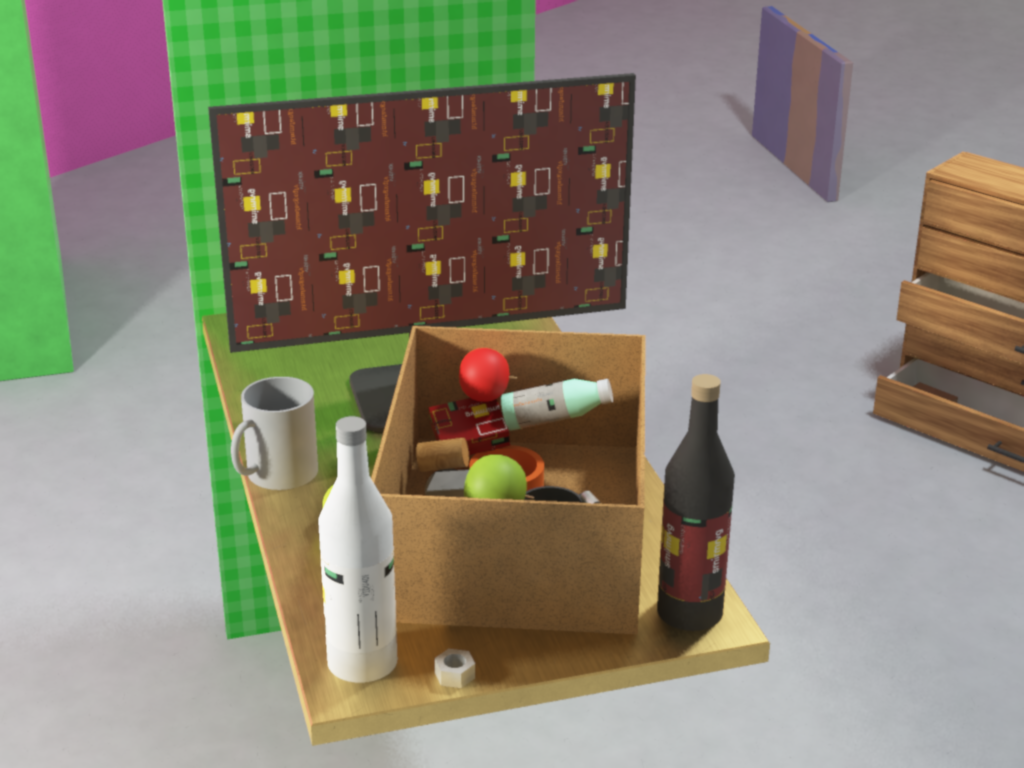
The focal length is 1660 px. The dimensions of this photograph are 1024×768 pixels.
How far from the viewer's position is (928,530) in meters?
3.137

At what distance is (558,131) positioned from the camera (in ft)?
7.138

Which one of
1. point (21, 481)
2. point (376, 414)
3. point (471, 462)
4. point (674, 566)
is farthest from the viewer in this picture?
point (21, 481)

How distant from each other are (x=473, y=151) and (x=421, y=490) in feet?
1.464

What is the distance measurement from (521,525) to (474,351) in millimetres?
362

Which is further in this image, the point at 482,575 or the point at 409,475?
the point at 409,475

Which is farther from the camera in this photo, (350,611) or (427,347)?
(427,347)

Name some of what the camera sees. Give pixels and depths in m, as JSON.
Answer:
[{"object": "box", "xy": [471, 424], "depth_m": 2.096}]

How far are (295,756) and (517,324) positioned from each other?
2.489 ft

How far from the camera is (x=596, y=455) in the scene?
2184mm

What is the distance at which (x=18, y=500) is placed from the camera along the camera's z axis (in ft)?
10.536

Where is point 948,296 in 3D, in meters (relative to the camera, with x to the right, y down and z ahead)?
(0.877, -0.176, 3.329)

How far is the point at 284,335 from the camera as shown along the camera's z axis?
87.40 inches

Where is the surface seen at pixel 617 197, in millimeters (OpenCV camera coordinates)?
(143, -252, 2244)

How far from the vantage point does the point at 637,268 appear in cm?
413.8

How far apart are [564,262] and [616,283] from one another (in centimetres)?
8.6

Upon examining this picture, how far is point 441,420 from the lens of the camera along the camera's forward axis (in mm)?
2104

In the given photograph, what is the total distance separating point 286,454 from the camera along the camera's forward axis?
6.858 ft
